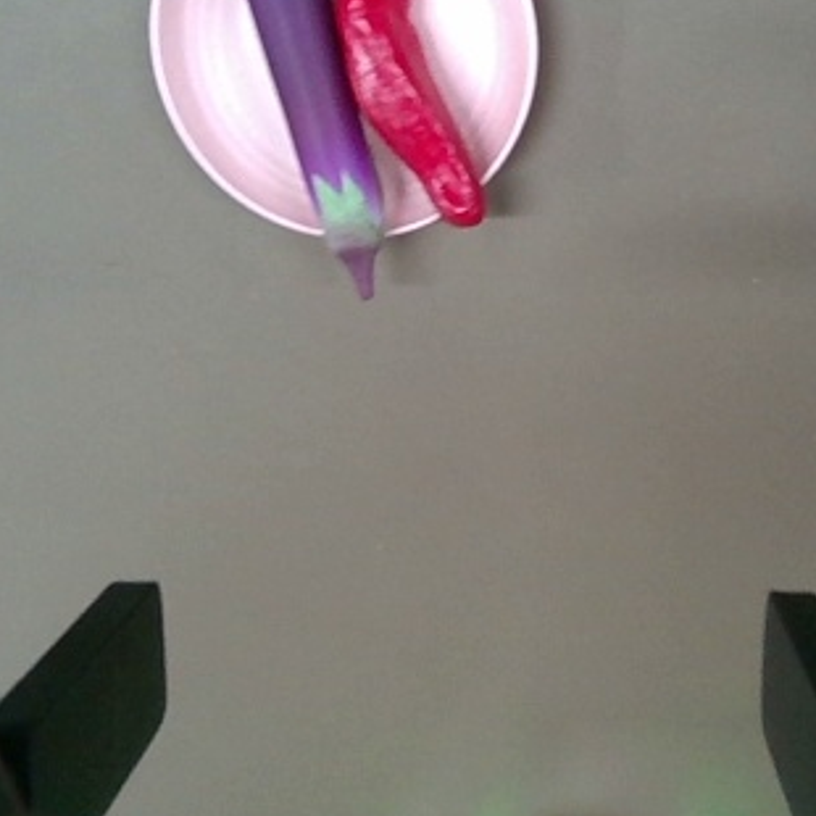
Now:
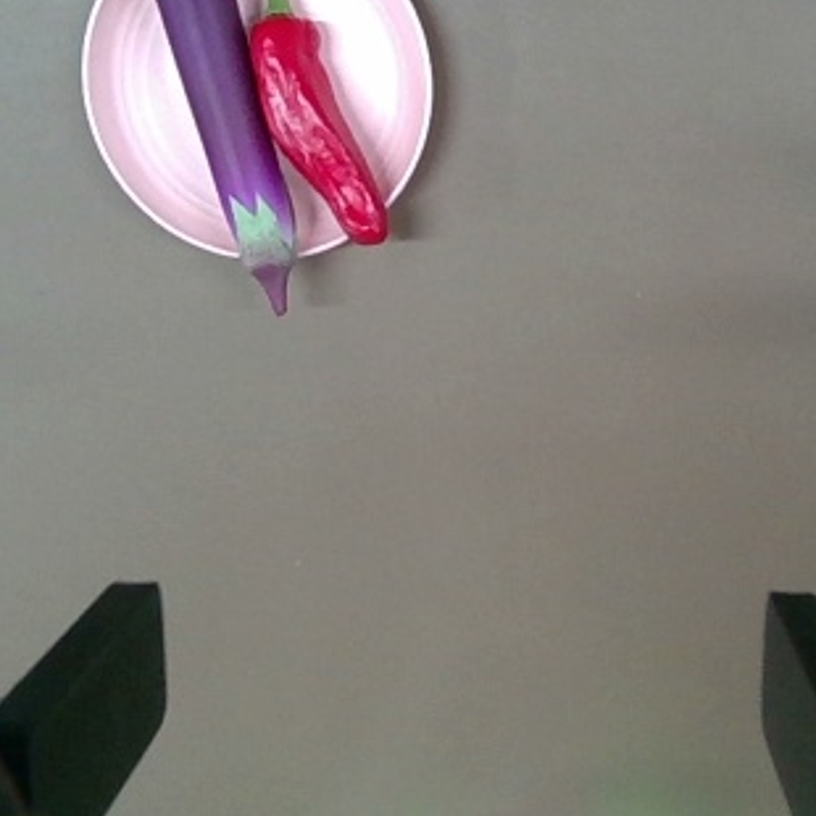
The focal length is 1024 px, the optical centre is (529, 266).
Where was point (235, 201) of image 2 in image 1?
[319, 179]
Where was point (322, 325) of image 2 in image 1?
[410, 305]
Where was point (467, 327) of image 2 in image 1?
[565, 311]
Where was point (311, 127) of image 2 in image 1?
[403, 98]
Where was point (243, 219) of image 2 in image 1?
[327, 199]
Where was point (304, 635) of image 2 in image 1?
[385, 620]
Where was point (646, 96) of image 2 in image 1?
[774, 62]
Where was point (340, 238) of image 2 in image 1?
[432, 216]
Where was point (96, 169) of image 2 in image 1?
[167, 134]
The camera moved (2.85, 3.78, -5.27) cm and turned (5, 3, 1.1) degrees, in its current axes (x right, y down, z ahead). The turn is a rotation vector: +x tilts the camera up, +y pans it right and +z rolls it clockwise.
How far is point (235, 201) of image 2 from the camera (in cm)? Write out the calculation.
Match in image 1: (319, 179)
Lens distortion: small
Without the rotation = (319, 179) rotated by (-5, -3, -1.1) degrees = (262, 273)
Shift in y = 273 - 201 = 72 px
Pixels from centre = 273 - 266 = 7 px
Depth = (focal length · move down - pixels from centre · move ahead) / shift = (1024 · 3.78 - 7 · (-5.27)) / 72 = (3870.72 - (-36.89)) / 72 = 3907.61 / 72 = 54.3 cm
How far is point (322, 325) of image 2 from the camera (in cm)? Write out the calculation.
Match in image 1: (410, 305)
Lens distortion: small
Without the rotation = (410, 305) rotated by (-5, -3, -1.1) degrees = (356, 399)
Shift in y = 399 - 325 = 74 px
Pixels from centre = 399 - 266 = 133 px
Depth = (focal length · move down - pixels from centre · move ahead) / shift = (1024 · 3.78 - 133 · (-5.27)) / 74 = (3870.72 - (-700.91)) / 74 = 4571.63 / 74 = 61.8 cm
